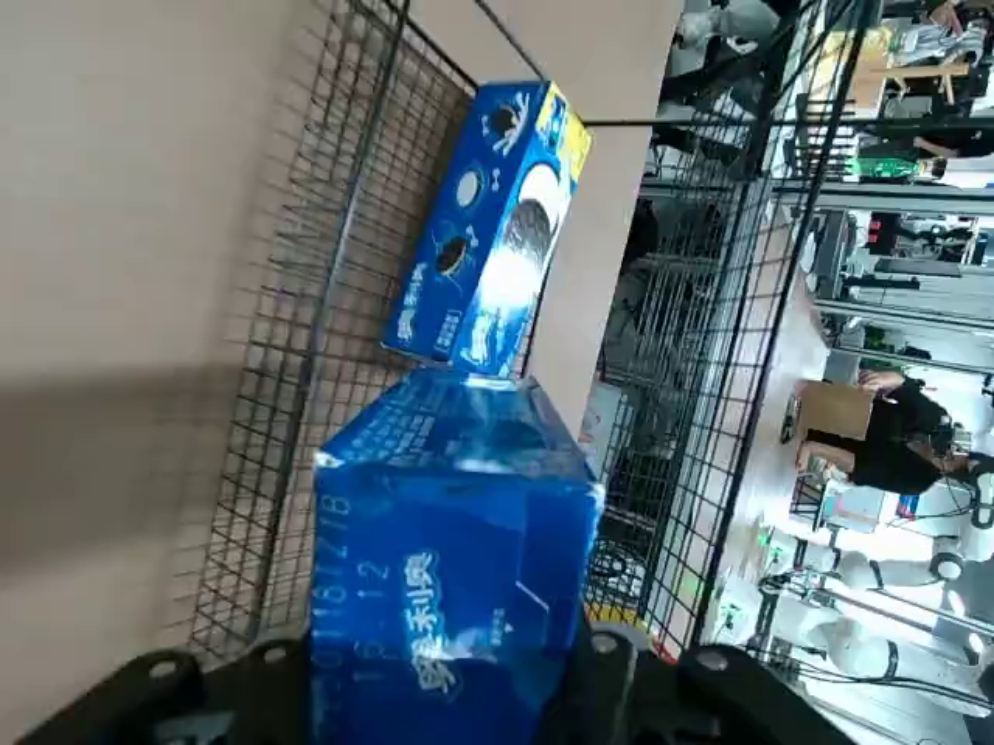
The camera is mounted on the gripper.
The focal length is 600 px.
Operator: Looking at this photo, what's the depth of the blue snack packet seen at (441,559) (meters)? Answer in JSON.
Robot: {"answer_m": 0.089}
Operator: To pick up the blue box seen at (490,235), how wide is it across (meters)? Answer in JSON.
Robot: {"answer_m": 0.078}
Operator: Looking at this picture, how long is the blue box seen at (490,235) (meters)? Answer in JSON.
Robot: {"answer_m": 0.168}
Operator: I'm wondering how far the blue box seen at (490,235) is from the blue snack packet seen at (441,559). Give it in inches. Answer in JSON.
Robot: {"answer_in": 10.3}
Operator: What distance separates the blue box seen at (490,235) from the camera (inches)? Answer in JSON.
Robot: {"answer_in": 13.0}
